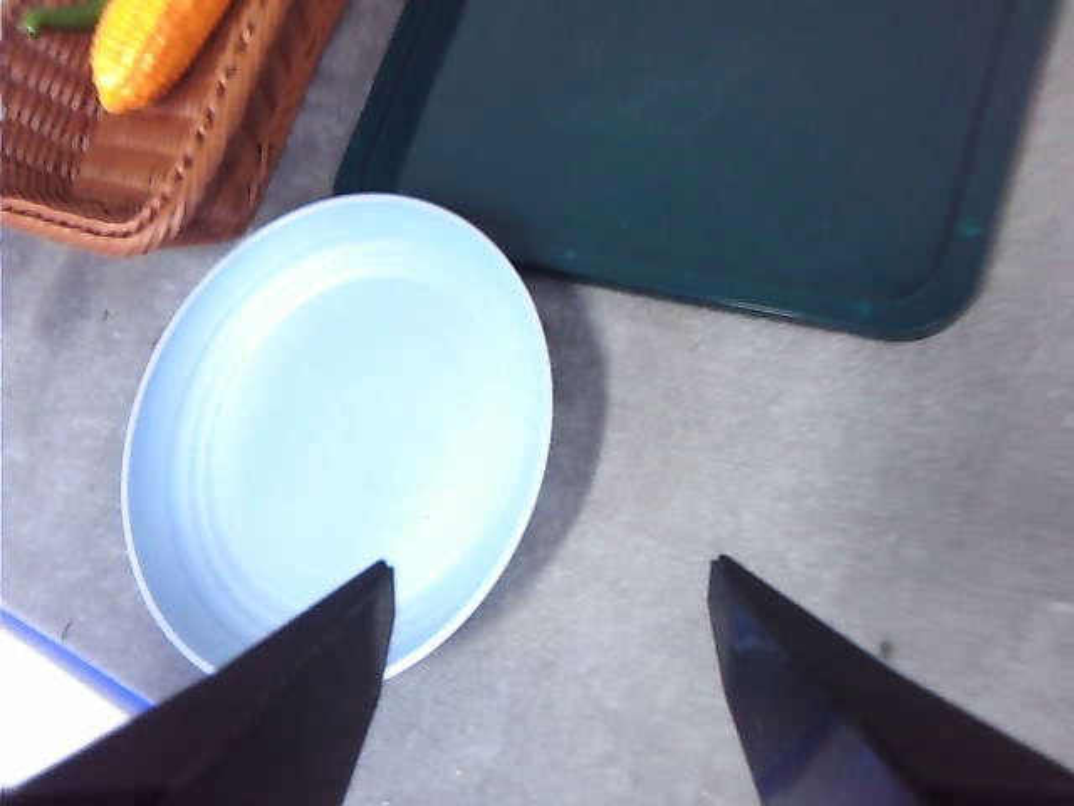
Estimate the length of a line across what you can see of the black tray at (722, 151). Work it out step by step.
Physical size: about 27.1 cm
Edges: (339, 170), (1012, 170)
Size in pixels = 1012 - 339 = 673 px
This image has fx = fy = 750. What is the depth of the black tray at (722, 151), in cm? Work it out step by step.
Distance from the camera = focal length * physical size / size in pixels = 750 * 27.1 / 673 = 30.2 cm
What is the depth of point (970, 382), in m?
0.235
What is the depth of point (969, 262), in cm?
24.0
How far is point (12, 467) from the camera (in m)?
0.395
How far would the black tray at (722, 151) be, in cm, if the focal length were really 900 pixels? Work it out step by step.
Distance from the camera = focal length * physical size / size in pixels = 900 * 27.1 / 673 = 36.2 cm
